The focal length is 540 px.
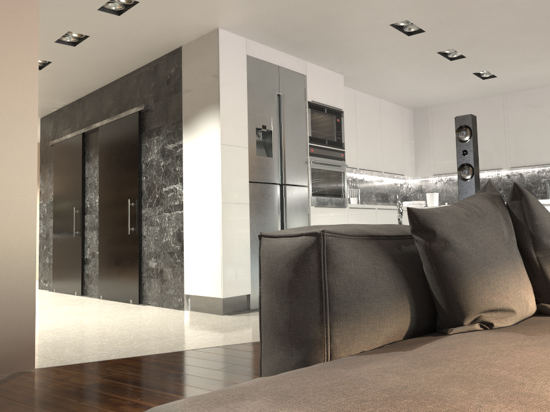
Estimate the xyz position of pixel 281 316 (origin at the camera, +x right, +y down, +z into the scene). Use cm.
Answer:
(2, 27, 135)

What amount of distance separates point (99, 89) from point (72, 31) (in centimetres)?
188

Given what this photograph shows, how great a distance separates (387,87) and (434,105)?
4.33ft

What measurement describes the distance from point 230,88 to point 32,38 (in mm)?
1941

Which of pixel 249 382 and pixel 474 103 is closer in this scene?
pixel 249 382

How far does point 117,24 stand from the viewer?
476cm

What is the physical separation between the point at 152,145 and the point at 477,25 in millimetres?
3387

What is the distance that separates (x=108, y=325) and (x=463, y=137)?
315 centimetres

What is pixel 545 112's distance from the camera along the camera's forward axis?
6670 mm

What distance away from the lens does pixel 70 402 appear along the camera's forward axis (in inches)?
95.0

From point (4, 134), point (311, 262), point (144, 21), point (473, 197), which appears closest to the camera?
point (311, 262)

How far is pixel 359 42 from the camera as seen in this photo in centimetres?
511

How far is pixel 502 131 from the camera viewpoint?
278 inches

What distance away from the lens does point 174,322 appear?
4494mm

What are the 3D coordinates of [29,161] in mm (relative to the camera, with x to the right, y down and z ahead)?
(-1322, -244, 3134)

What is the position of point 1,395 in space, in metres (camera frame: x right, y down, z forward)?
(-1.20, 0.84, 2.59)

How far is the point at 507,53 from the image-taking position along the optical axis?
17.7 ft

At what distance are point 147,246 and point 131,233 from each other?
31 centimetres

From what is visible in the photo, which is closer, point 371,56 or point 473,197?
point 473,197

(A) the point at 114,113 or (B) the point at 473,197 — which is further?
(A) the point at 114,113

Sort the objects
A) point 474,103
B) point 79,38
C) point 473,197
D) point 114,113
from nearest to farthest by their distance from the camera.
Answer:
1. point 473,197
2. point 79,38
3. point 114,113
4. point 474,103

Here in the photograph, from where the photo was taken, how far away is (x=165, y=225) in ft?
17.9

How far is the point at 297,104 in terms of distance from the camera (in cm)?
556
